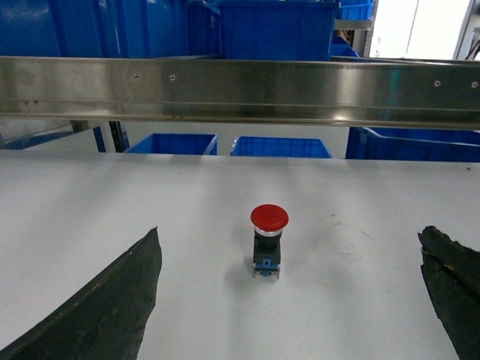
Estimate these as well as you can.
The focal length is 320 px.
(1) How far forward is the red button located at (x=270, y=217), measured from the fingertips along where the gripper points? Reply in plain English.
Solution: Ignoring sideways offset, the red button located at (x=270, y=217) is ahead of the fingertips along the gripper's axis by 18.0 cm.
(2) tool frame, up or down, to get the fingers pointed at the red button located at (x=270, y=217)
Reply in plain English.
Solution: In the gripper's own frame, pointing straight at the red button located at (x=270, y=217) requires the gripper to move down.
